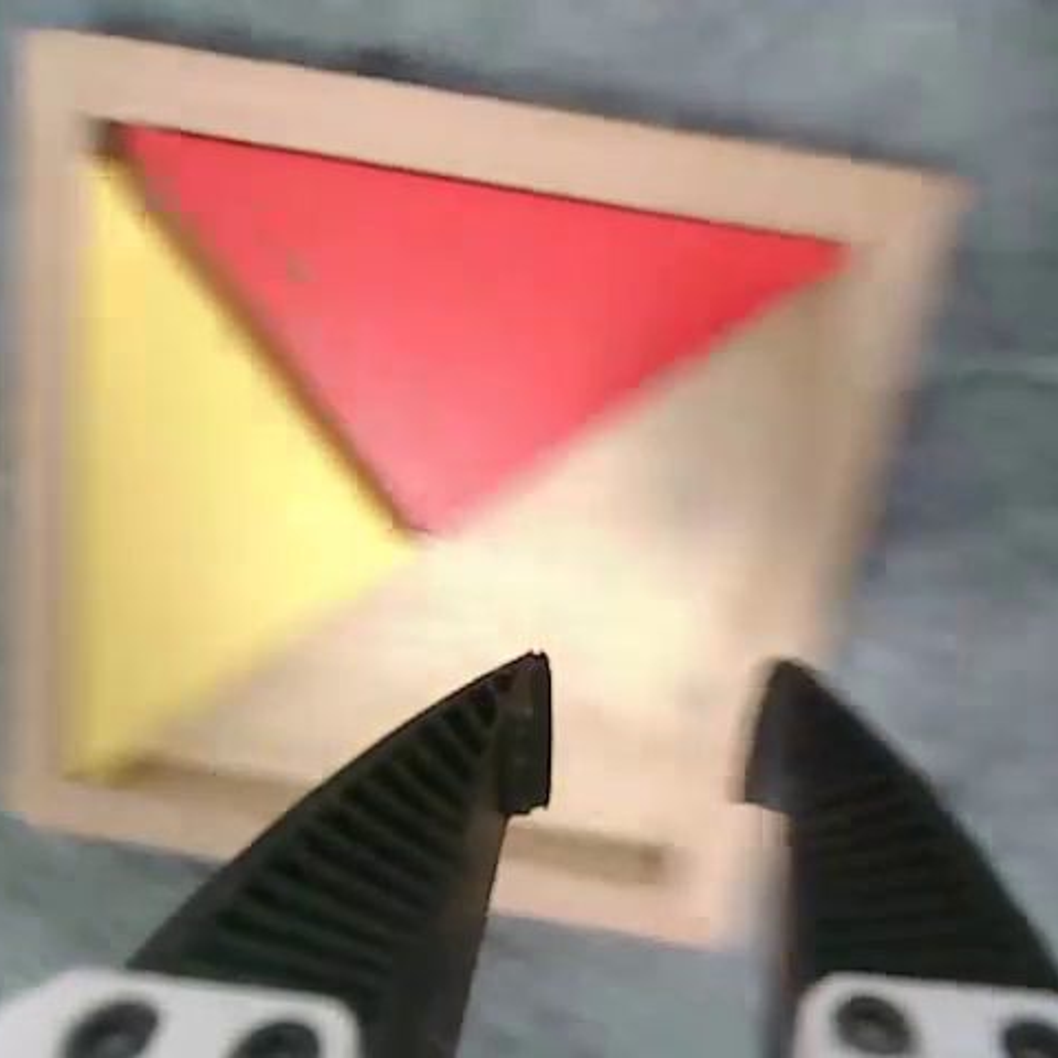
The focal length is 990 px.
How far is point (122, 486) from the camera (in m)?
0.144
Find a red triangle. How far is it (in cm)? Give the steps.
Location: (459, 320)
Opposite edges: (427, 528), (485, 187)
Size in pixels = √((485 - 427)² + (528 - 187)²) = 346 px
Physical size ≈ 4.7 cm
Depth = focal length · physical size / size in pixels = 990 · 4.7 / 346 = 13.4 cm
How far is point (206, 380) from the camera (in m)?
0.138
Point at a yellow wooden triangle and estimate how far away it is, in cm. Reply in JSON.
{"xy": [223, 527], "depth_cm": 14.4}
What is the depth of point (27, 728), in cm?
15.8
